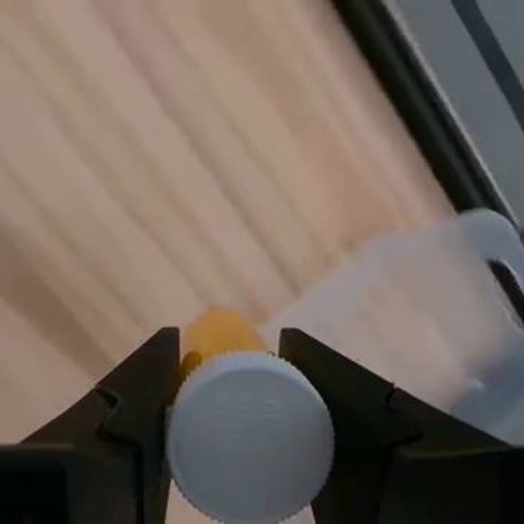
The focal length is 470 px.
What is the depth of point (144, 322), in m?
0.284
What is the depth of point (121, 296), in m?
0.279
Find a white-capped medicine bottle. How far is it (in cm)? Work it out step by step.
Location: (248, 434)
Edge pixels: (178, 485), (294, 368)
Apparent size = √((294 - 178)² + (485 - 368)²) = 165 px
True size ≈ 2.5 cm
Distance = focal length · true size / apparent size = 470 · 2.5 / 165 = 7.1 cm
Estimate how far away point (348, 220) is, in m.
0.315
